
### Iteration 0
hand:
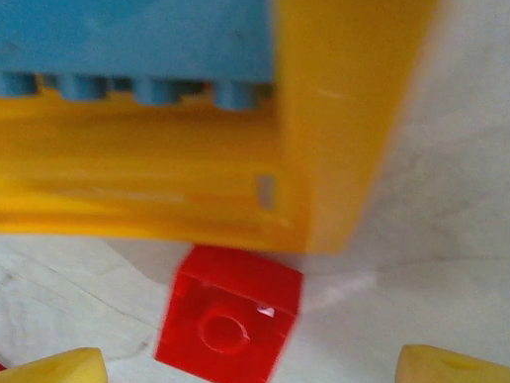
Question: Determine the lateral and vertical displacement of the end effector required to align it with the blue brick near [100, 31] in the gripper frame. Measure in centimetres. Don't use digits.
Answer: Left by three centimetres / up by seven centimetres.


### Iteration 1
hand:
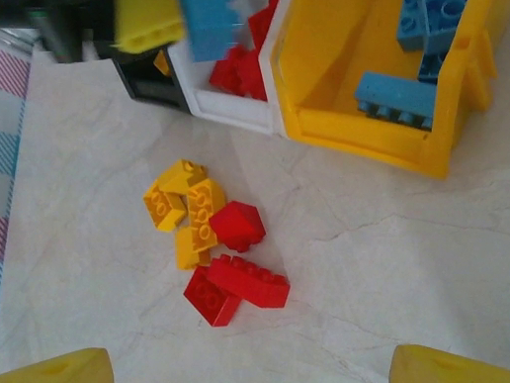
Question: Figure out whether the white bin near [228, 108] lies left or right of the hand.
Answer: Left.

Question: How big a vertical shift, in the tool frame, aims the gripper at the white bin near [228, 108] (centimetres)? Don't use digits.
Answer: Up by one centimetre.


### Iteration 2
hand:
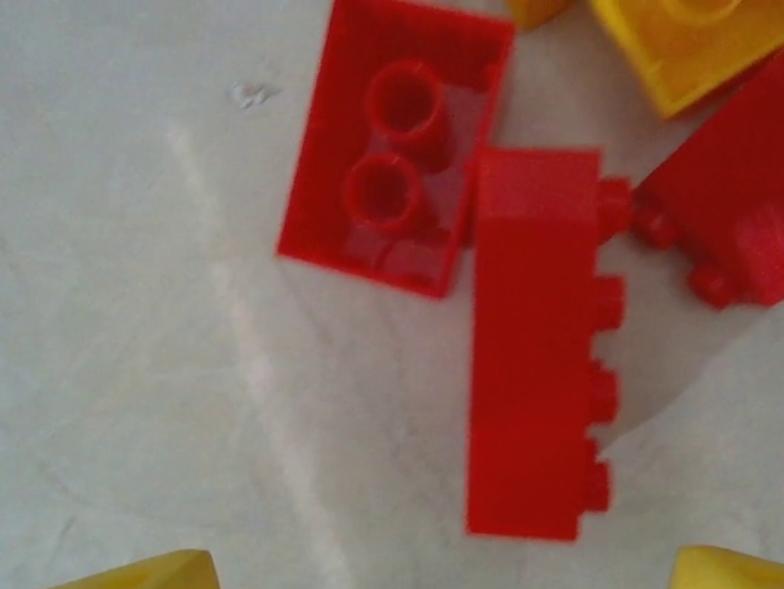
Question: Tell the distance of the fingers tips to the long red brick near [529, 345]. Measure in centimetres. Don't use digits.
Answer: Four centimetres.

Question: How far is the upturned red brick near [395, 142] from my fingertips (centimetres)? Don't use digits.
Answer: Seven centimetres.


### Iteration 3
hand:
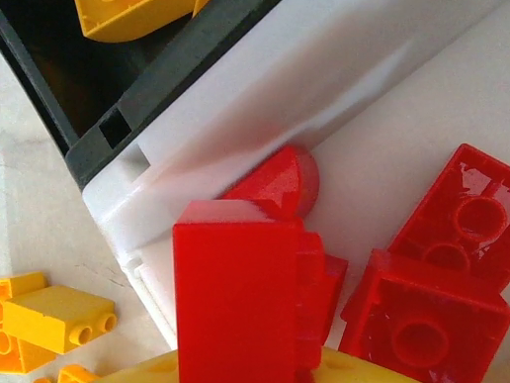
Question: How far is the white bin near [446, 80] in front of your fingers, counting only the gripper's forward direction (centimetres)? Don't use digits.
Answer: Seven centimetres.

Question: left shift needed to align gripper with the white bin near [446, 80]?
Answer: No.


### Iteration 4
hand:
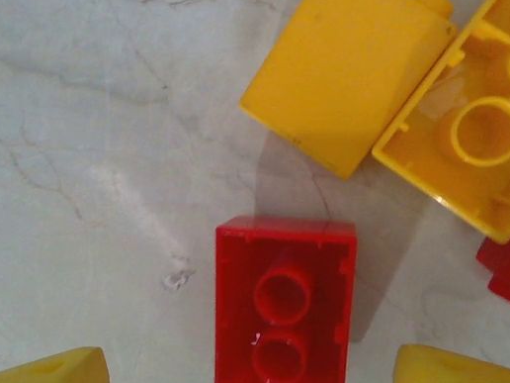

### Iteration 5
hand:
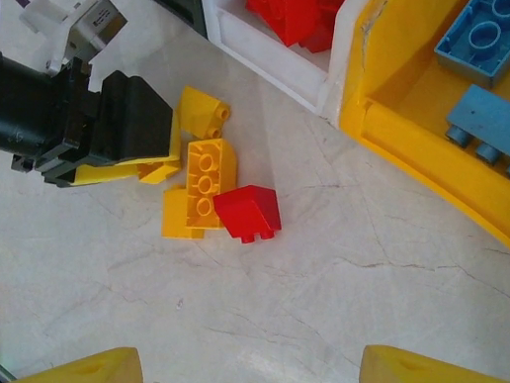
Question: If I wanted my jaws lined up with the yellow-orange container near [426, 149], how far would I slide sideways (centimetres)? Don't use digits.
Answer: Right by eight centimetres.

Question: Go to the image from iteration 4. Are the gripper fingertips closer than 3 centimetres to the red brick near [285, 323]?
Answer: Yes.

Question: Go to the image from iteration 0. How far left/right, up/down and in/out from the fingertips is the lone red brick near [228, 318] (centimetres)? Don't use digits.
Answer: Left by one centimetre / up by one centimetre / forward by one centimetre.

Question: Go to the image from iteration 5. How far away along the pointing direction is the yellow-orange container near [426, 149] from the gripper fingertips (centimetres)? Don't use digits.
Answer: Eleven centimetres.

